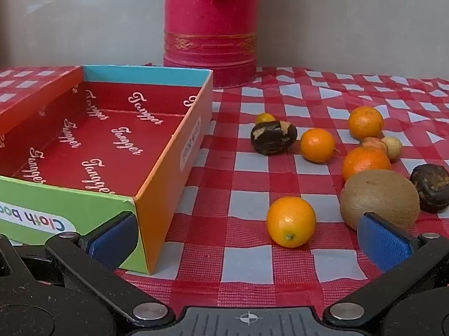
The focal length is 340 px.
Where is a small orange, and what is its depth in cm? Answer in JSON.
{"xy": [291, 221], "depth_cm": 19.6}
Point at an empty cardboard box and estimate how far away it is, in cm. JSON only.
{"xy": [155, 179], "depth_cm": 17.8}
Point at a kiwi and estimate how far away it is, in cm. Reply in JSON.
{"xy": [380, 199], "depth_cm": 20.2}
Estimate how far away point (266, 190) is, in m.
0.265
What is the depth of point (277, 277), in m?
0.183
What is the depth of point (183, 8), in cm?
44.1
